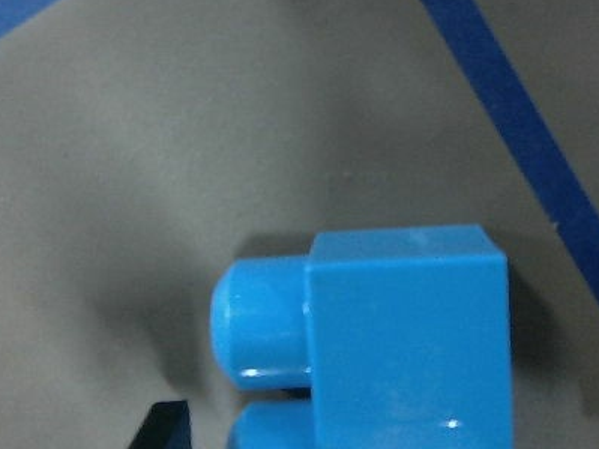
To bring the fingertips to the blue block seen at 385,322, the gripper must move 6 mm left, 32 mm up and 28 mm back.
